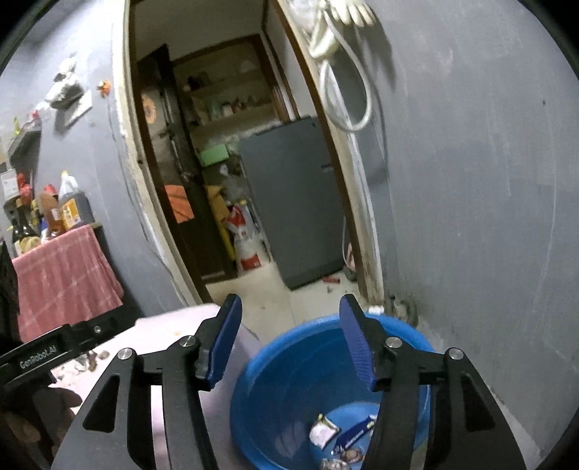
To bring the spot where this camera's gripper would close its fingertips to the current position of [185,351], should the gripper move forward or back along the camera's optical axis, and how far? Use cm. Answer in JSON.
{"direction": "back", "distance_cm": 6.4}

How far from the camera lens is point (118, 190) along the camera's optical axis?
606 mm

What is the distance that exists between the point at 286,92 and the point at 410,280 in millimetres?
1691

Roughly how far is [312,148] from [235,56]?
4.907 ft

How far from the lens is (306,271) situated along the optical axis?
120.5cm

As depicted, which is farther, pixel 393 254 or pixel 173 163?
pixel 173 163

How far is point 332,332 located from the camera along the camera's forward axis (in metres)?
0.34

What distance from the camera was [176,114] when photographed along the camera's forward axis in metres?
1.25

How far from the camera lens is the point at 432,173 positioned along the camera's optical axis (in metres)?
0.48

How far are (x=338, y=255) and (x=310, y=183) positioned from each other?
1.386 feet

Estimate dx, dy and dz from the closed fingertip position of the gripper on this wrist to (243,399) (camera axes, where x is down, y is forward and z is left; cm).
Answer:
(17.5, 10.7, 5.9)

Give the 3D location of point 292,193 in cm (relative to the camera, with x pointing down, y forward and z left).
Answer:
(-23.0, 106.9, -2.8)

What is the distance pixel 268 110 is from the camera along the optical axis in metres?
1.74

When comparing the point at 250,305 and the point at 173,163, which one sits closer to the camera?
the point at 250,305

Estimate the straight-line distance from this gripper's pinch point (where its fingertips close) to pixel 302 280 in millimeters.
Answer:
1104

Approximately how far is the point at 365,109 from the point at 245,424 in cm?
86.5

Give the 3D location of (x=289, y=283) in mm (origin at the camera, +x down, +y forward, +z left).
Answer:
(235, 1208, -13)

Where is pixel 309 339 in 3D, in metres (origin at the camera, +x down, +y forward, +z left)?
(0.163, 0.340, -0.037)

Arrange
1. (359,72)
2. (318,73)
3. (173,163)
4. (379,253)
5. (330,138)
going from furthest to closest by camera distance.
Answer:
(173,163), (379,253), (330,138), (318,73), (359,72)

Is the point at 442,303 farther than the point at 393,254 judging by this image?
No

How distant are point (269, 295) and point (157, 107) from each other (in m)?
1.55

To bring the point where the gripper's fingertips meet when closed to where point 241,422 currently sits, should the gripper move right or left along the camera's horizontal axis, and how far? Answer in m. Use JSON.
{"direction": "left", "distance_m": 0.058}

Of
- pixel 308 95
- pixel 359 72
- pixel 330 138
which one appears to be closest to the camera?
pixel 359 72

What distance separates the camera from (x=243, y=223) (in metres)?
1.61

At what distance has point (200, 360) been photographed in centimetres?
6.4

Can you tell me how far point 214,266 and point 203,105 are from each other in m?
1.43

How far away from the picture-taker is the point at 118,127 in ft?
1.78
